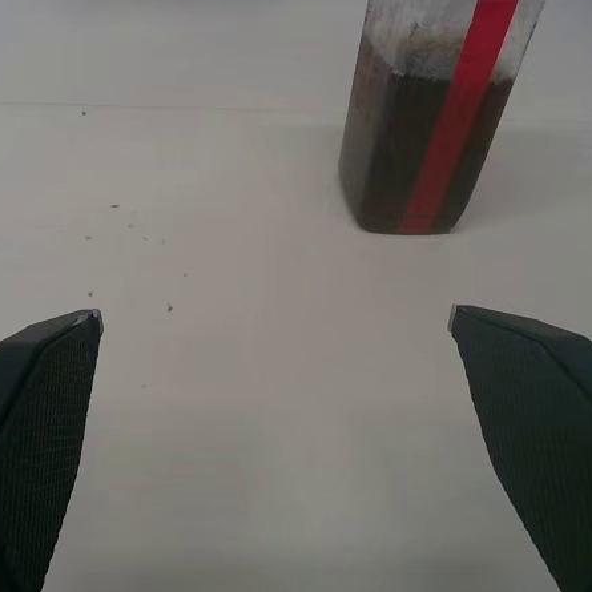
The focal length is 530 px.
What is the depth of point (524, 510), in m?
0.077
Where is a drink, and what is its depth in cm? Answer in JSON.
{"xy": [395, 156], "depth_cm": 18.4}
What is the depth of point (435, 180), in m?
0.190
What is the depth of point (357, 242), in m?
0.201
